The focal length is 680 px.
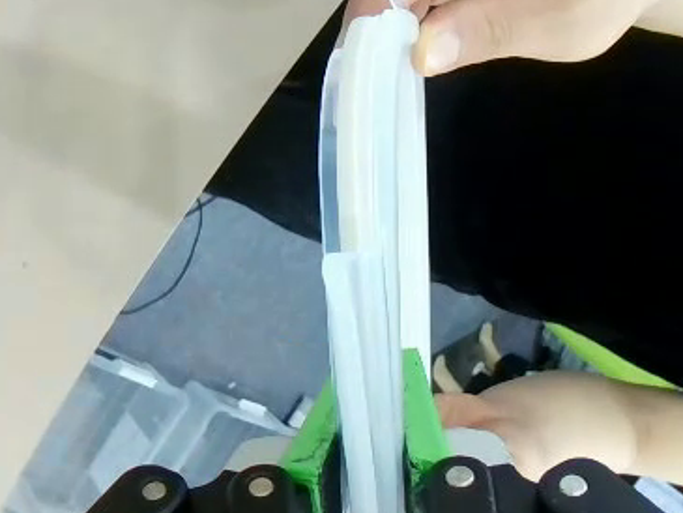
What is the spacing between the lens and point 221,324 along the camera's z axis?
180.3cm

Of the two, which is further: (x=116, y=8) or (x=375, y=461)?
(x=116, y=8)

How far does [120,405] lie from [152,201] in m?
1.154

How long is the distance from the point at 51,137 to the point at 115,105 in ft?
0.176

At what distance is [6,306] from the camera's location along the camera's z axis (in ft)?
1.591

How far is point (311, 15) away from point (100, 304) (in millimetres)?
298

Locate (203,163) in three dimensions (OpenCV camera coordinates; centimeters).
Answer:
(-11.4, -7.6, 54.9)

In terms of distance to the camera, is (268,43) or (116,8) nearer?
(116,8)

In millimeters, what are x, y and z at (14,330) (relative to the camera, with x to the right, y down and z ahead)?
(-259, 59, 496)

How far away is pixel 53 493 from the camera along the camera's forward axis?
1545mm

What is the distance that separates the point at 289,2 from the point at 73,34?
18.3 centimetres

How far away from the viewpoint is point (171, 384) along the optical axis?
1.765 metres

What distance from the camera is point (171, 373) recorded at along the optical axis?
5.763 ft

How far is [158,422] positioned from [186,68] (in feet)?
4.205

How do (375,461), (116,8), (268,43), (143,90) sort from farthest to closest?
1. (268,43)
2. (143,90)
3. (116,8)
4. (375,461)

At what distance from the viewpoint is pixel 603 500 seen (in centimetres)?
9.5

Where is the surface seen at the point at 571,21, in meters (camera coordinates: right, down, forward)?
(0.079, -0.081, 0.216)

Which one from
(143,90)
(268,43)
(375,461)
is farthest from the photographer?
(268,43)

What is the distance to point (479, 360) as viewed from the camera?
96.00 inches

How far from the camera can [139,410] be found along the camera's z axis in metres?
1.578

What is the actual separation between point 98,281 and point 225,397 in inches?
54.20

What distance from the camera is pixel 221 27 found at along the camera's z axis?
1.671ft

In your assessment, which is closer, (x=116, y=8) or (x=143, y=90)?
(x=116, y=8)
